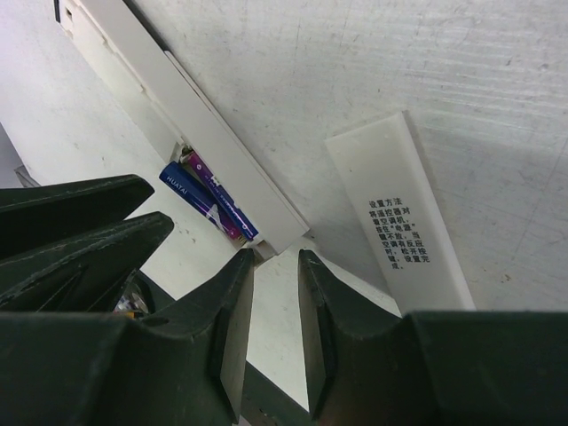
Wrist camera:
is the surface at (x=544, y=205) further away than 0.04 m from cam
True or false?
True.
